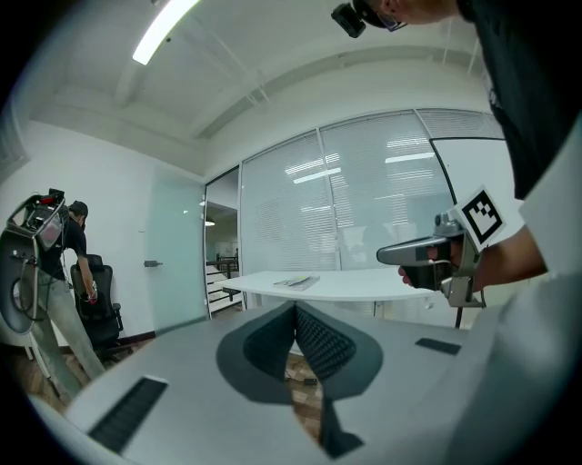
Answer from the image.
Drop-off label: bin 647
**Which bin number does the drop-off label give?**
The drop-off label gives bin 647.

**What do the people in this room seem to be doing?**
Working with hand-held gripper devices

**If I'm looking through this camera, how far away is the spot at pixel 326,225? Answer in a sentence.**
The spot at pixel 326,225 has a depth from the camera of 116.0 centimetres.

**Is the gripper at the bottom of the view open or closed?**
Partly open

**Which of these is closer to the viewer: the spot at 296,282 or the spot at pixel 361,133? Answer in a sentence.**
Between the spot at 296,282 and the spot at pixel 361,133, the one closer to the camera is the spot at 296,282.

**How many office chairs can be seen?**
One

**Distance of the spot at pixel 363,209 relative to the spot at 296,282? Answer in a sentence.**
The Euclidean distance from the spot at 296,282 to the spot at pixel 363,209 measures 77.5 centimetres.

